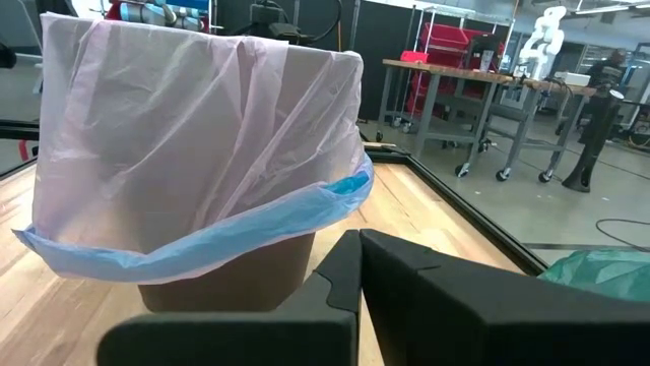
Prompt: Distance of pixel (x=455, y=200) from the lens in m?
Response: 0.605m.

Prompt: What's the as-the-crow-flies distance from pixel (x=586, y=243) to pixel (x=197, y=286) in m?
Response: I'd say 2.896m.

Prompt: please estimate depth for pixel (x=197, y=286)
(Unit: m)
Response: It's about 0.268m away.

